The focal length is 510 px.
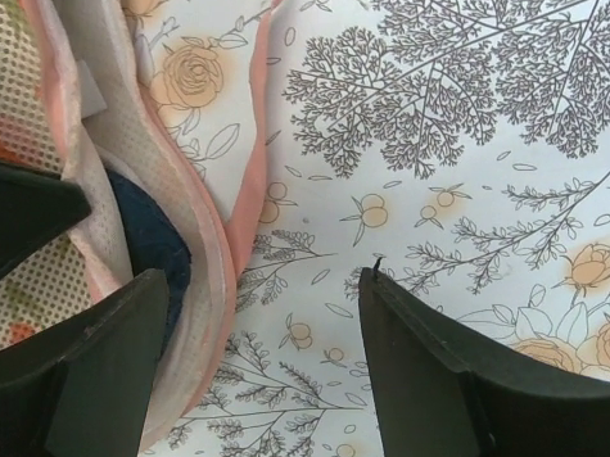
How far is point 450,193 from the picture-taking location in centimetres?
21.6

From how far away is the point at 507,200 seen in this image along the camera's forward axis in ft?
0.705

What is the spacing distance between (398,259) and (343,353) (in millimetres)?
53

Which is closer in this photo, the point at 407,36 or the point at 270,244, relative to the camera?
the point at 407,36

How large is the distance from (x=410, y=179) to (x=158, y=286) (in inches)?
4.77

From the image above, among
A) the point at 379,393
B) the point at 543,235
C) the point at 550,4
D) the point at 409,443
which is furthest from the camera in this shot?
the point at 543,235

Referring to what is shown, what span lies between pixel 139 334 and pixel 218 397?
15.1cm

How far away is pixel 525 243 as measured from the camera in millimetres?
219

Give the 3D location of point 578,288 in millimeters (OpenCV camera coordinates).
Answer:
(116, 25, 223)

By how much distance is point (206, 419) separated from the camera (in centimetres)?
26.0

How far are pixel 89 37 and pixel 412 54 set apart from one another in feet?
0.445

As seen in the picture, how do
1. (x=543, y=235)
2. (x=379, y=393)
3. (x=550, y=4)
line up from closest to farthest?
1. (x=379, y=393)
2. (x=550, y=4)
3. (x=543, y=235)

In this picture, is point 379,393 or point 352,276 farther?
point 352,276

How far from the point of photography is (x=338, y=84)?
208mm

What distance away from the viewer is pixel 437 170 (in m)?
0.214

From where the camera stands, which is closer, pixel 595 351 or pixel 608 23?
pixel 608 23

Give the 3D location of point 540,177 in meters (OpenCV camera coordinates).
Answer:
(0.095, -0.021, 0.211)

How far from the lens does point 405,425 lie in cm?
10.5

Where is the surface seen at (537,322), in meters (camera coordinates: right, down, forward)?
(0.101, 0.041, 0.229)

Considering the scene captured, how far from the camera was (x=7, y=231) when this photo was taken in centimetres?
16.0

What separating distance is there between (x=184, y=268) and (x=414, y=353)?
0.394ft

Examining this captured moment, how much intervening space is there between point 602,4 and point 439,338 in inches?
6.47

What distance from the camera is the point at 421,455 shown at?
0.309 feet
